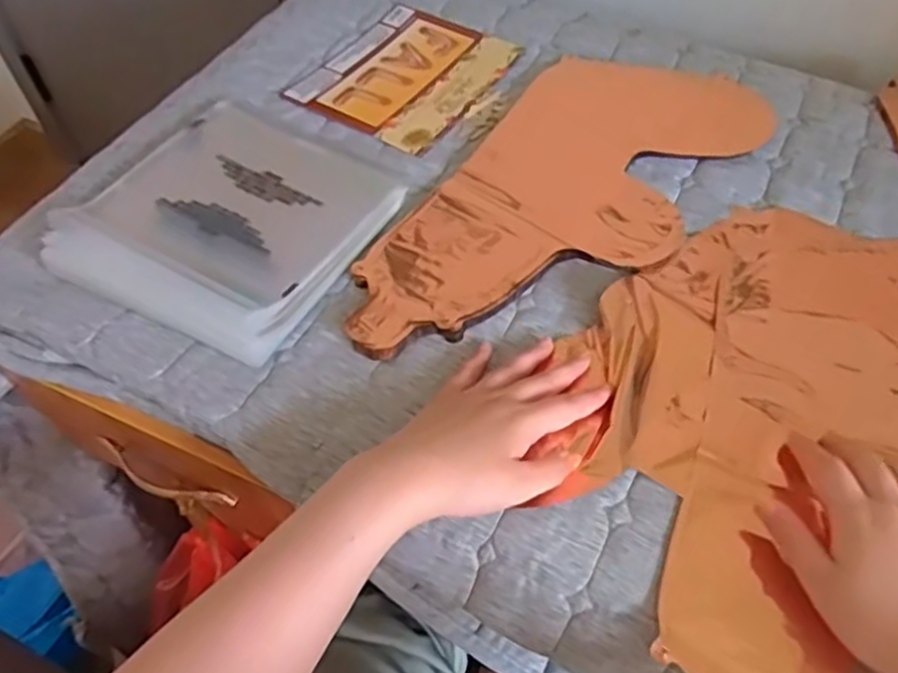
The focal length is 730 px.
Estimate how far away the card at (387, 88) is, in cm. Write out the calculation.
Opposite edges: (282, 97), (520, 51)
Physical size ≈ 24.1 cm
Size in the image = √((520 - 282)² + (97 - 51)²) = 242 px
Depth = focal length · physical size / size in the image = 730 · 24.1 / 242 = 72.7 cm
